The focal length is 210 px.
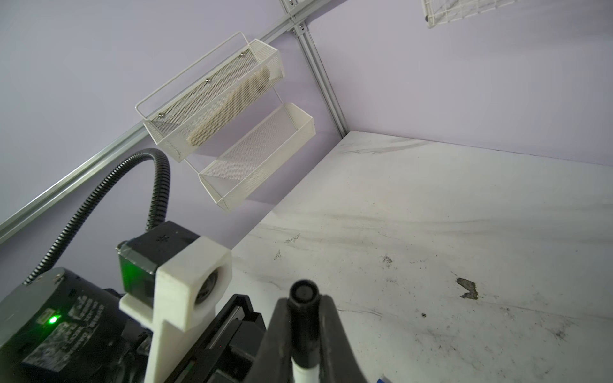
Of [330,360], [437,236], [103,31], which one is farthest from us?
[103,31]

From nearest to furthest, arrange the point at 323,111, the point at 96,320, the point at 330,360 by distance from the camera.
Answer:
the point at 330,360, the point at 96,320, the point at 323,111

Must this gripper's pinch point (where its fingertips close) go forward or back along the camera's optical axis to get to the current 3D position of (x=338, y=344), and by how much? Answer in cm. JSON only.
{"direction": "back", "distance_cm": 2.8}

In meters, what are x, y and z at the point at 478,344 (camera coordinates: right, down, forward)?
(0.221, 0.187, 0.269)

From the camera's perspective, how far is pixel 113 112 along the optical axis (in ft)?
1.62

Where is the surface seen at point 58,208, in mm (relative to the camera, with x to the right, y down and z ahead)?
(-562, 51, 492)

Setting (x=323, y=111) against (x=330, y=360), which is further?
(x=323, y=111)

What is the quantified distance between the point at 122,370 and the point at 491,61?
57.9 cm

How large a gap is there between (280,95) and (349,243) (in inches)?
18.43

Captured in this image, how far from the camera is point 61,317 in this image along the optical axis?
5.15 inches

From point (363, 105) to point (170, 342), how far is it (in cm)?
68.4

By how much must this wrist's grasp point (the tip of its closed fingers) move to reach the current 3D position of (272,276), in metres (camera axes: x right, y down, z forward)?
(-0.071, 0.155, 0.425)

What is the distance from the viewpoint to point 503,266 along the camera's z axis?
1.010 feet

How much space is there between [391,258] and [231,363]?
0.34 meters

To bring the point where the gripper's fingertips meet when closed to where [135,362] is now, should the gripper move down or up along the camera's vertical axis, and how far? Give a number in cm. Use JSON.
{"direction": "down", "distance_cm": 7.2}

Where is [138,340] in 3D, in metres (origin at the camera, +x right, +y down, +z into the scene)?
(-0.128, 0.114, 0.168)

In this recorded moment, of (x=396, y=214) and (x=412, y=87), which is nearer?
(x=396, y=214)

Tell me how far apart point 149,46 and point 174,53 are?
49mm

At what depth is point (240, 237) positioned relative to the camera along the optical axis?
28.97 inches

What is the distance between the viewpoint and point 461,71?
0.40m

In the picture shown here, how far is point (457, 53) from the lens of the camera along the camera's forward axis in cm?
38.5

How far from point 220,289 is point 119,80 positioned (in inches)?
23.05

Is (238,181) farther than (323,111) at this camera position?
No

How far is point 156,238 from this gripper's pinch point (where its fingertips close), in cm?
8.3

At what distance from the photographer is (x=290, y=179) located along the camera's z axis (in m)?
0.77

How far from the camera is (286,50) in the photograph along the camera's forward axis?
0.65m

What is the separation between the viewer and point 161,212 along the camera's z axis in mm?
145
